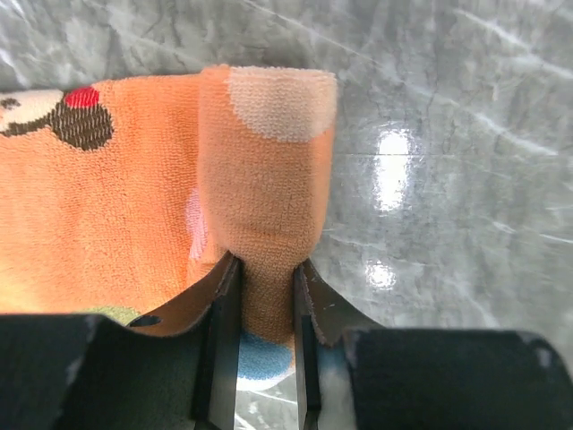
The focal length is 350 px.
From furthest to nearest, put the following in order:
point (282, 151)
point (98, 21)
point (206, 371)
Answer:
1. point (98, 21)
2. point (282, 151)
3. point (206, 371)

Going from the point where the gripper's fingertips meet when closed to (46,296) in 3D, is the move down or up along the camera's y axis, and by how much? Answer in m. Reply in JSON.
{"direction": "down", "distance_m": 0.020}

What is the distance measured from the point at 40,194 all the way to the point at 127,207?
0.121ft

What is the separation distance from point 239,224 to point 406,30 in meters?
0.098

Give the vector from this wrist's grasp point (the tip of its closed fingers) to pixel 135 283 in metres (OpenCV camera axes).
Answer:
(-0.063, 0.013, 0.012)

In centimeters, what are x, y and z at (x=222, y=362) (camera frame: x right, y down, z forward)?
(-1.7, 3.9, 9.3)

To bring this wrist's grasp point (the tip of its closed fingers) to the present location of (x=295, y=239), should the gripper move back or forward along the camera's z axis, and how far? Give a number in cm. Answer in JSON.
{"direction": "back", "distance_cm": 2.1}

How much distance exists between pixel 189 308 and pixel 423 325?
137 mm

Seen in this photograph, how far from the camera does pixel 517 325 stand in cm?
17.6

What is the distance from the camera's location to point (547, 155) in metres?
0.147

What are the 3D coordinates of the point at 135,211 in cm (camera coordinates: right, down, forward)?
(-6.4, -0.2, 14.9)

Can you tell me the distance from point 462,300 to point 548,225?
5.2 centimetres

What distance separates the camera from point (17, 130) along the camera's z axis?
0.135 metres

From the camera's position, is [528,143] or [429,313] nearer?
[528,143]

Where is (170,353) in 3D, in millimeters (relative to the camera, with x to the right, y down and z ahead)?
(-17, 21, 53)

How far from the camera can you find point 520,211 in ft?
0.512

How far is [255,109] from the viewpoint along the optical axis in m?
0.112

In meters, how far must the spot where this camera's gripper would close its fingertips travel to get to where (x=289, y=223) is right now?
0.029

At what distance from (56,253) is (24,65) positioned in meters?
0.080

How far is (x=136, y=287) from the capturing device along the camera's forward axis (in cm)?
16.2

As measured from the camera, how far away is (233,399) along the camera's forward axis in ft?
0.377

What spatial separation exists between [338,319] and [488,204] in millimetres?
114

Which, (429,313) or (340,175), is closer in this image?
(340,175)

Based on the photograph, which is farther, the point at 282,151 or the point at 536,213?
the point at 536,213

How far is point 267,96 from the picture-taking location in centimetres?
11.1

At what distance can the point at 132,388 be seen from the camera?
4.8 centimetres

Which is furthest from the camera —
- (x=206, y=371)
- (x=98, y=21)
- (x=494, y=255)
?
(x=494, y=255)
